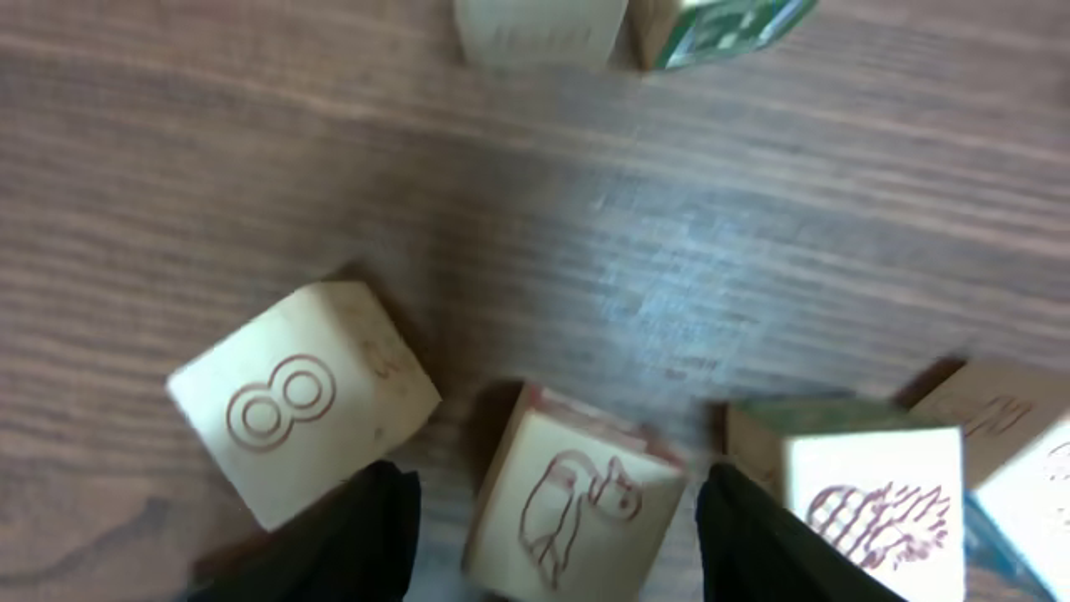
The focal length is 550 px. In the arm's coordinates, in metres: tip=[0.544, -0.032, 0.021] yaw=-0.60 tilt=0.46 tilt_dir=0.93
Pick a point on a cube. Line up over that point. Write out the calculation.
Cube: pixel (585, 484)
Where the gripper would land: (531, 494)
Offset right in the image ~ 0.009 m
Offset up in the image ~ 0.003 m
Image right, in the arm's axes = (cos(yaw), sin(yaw)) = (cos(-0.60), sin(-0.60)) = (0.825, -0.565)
Image up, in the arm's axes = (-sin(yaw), cos(yaw)) = (0.565, 0.825)
Move = offset right * image right + offset up * image up = 0.009 * (0.825, -0.565) + 0.003 * (0.565, 0.825) = (0.009, -0.003) m
New position = tip + move = (0.544, -0.032) + (0.009, -0.003) = (0.553, -0.035) m
Length of the move = sqrt(0.009**2 + (-0.003)**2) = 0.009 m
Already lined up (within 0.02 m)? 0.009 < 0.02, so yes
